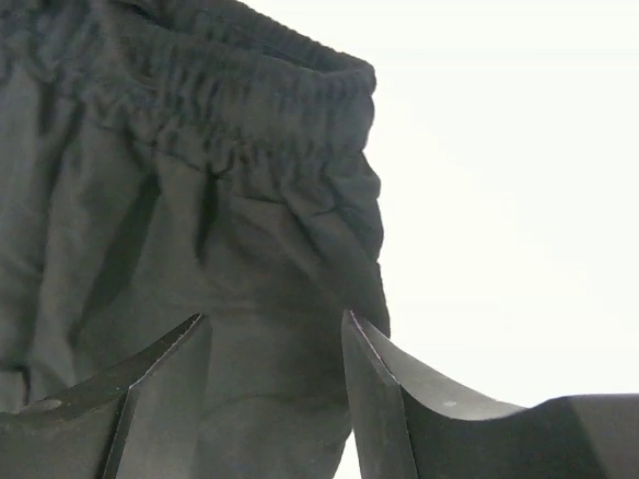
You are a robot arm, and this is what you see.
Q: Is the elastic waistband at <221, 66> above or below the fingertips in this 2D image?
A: In the 2D image, the elastic waistband at <221, 66> is above the fingertips.
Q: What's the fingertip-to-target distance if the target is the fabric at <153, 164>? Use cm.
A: I estimate 8 cm.
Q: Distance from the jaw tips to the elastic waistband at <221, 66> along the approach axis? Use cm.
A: 7 cm in the pointing direction.
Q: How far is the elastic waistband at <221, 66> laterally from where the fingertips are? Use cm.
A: 2 cm left, roughly.
